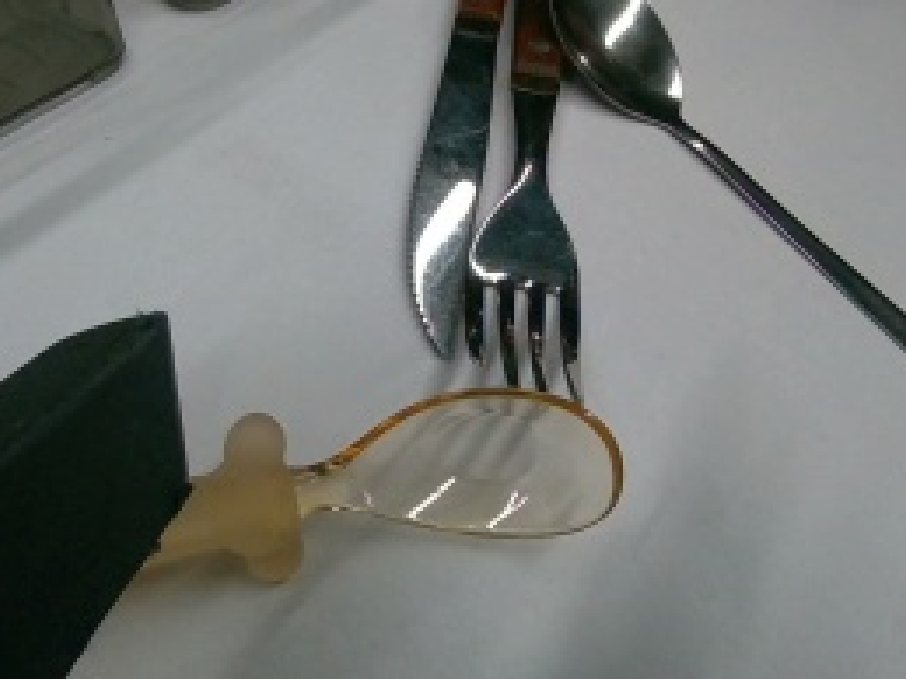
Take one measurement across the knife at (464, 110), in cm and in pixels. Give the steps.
Real size ~ 1.4 cm
Opposite edges: (434, 105), (489, 114)
Apparent size = sqrt((489 - 434)**2 + (114 - 105)**2) = 56 px
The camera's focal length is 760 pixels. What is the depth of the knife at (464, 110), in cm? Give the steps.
Distance from the camera = focal length * real size / apparent size = 760 * 1.4 / 56 = 19.0 cm
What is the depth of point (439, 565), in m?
0.12
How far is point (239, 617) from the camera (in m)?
0.12
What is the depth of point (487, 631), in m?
0.12
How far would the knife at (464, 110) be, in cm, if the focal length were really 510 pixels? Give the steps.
Distance from the camera = focal length * real size / apparent size = 510 * 1.4 / 56 = 12.8 cm
